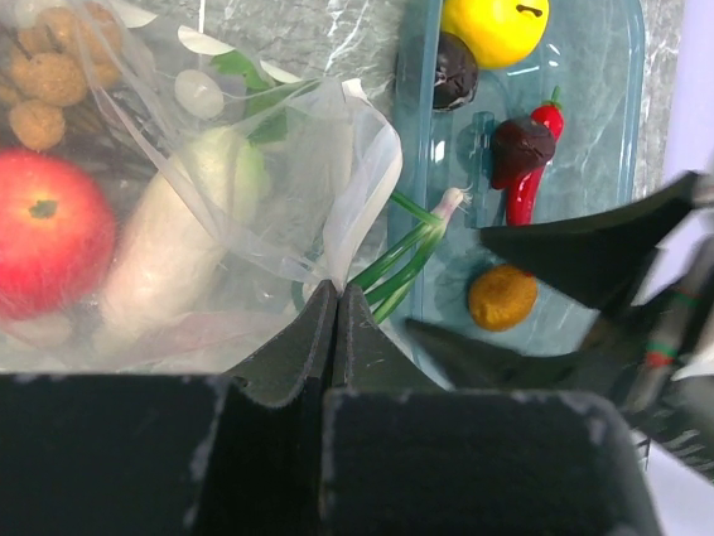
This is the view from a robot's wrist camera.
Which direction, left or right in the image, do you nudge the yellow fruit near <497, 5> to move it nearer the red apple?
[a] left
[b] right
[a]
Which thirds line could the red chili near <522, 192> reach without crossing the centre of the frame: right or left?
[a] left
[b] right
[b]
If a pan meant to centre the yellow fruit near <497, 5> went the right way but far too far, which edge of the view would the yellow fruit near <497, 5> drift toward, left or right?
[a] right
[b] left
[b]
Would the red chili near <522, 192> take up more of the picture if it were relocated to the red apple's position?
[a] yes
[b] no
[a]
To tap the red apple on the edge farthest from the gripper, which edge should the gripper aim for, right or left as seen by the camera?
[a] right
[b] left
[b]
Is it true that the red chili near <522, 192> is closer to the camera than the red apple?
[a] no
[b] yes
[a]
